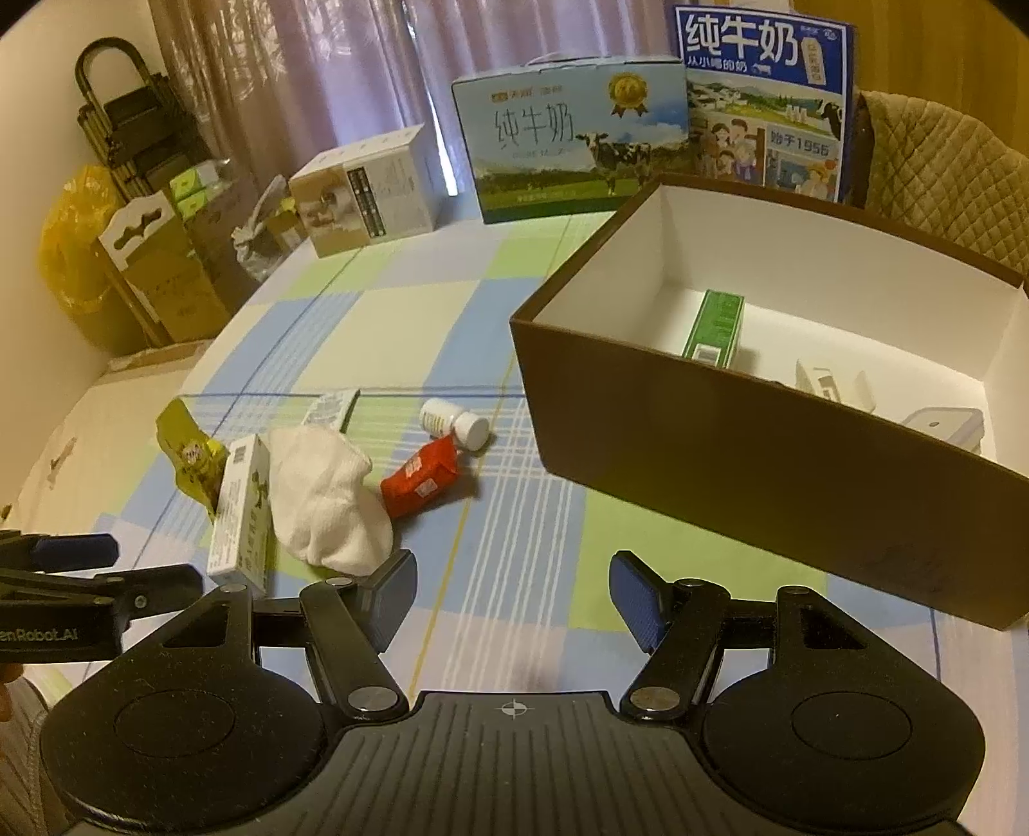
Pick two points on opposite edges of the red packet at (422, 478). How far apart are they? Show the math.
Real span: about 3.1 cm
Edges: (407, 460), (437, 496)
Span in the image = sqrt((437 - 407)^2 + (496 - 460)^2) = 47 px
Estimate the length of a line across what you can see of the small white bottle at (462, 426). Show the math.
Real span: about 5.4 cm
Edges: (420, 410), (488, 437)
Span in the image = sqrt((488 - 420)^2 + (437 - 410)^2) = 73 px
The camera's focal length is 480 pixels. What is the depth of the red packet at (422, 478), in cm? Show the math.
Distance = focal length * real span / span in the image = 480 * 3.1 / 47 = 31.7 cm
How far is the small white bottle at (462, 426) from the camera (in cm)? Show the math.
Distance = focal length * real span / span in the image = 480 * 5.4 / 73 = 35.5 cm
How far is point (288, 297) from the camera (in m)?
0.573
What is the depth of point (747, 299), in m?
0.392
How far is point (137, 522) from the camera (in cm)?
35.6
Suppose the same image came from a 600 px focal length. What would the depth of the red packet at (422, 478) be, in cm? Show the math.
Distance = focal length * real span / span in the image = 600 * 3.1 / 47 = 39.6 cm
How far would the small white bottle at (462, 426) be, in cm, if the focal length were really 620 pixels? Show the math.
Distance = focal length * real span / span in the image = 620 * 5.4 / 73 = 45.9 cm
